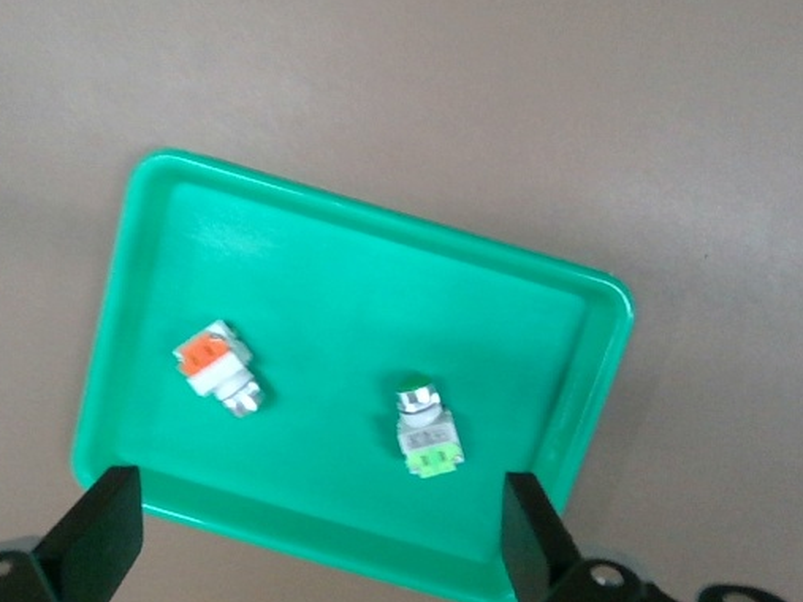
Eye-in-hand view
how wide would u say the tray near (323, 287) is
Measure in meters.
About 0.337 m across.
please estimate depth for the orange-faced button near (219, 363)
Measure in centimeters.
Estimated at 40.7 cm.
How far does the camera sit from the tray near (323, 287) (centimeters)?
About 42.6 cm.
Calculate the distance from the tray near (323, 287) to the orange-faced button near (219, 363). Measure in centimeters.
Best guess: 8.7 cm.
